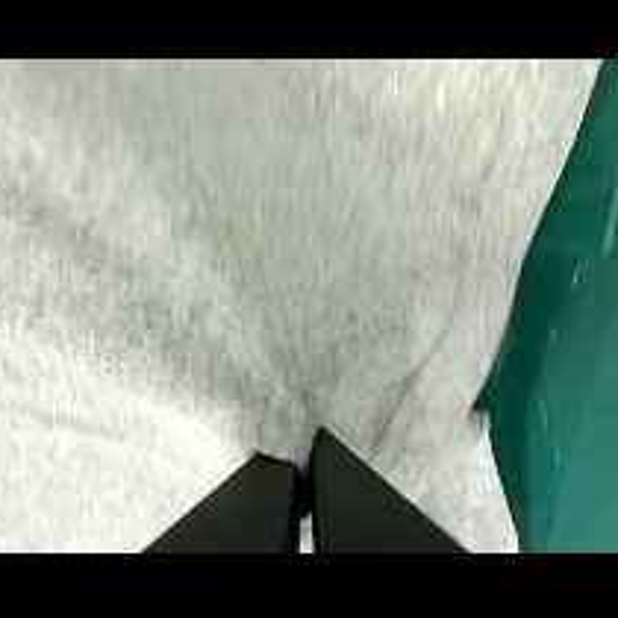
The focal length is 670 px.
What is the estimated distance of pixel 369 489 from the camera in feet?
0.408

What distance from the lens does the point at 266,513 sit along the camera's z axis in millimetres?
115

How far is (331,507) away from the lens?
0.119 metres

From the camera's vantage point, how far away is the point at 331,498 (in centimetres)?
12.2

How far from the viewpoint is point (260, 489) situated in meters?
0.124

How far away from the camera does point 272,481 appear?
12.9 centimetres

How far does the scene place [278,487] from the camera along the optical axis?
0.418 ft
